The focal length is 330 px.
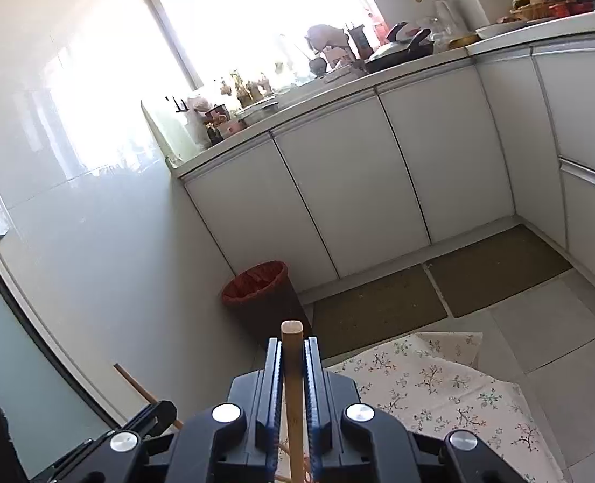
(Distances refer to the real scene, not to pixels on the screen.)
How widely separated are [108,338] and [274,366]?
0.714 meters

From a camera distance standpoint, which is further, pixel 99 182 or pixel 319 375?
pixel 99 182

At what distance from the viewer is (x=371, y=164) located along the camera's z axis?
114.7 centimetres

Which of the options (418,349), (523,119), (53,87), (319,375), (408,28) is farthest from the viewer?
(408,28)

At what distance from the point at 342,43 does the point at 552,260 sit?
1.260 meters

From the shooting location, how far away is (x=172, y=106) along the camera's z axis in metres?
1.354

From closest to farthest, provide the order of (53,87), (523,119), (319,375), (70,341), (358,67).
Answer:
(319,375), (70,341), (53,87), (523,119), (358,67)

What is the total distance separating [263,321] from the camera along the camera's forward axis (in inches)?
44.01

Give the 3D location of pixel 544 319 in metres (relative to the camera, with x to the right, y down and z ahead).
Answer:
(0.725, 0.212, 0.755)

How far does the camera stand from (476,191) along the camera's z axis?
1.143 metres

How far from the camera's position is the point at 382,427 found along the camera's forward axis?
0.220 feet

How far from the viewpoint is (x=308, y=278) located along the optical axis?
4.467 ft

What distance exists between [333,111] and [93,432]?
1.120 meters

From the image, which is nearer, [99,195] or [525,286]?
[99,195]

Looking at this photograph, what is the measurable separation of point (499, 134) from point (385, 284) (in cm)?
76.2

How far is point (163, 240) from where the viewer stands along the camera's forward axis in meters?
1.000

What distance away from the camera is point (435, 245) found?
1263 millimetres

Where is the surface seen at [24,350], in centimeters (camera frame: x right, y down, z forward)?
(-41.9, 15.7, 35.8)

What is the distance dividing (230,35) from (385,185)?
1.231 meters

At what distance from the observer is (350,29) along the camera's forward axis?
141.5cm

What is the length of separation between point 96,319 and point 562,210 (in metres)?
1.298

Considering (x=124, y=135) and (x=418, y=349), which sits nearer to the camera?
(x=418, y=349)

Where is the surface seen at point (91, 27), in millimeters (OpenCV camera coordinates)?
(-786, -857, 901)
